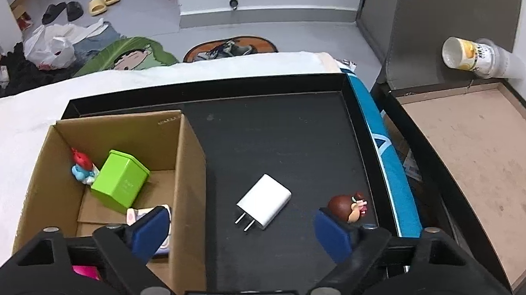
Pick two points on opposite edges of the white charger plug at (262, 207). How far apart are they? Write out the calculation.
Actual size ≈ 3.9 cm
Edge pixels: (246, 193), (274, 217)
Size in pixels = √((274 − 246)² + (217 − 193)²) = 37 px
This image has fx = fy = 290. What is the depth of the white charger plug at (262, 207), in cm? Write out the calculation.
Depth = focal length × actual size ÷ size in pixels = 290 × 3.9 ÷ 37 = 30.6 cm
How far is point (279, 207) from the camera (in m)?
0.290
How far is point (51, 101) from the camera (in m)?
0.428
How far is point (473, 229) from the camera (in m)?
0.258
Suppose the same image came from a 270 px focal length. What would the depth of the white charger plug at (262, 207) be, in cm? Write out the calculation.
Depth = focal length × actual size ÷ size in pixels = 270 × 3.9 ÷ 37 = 28.5 cm
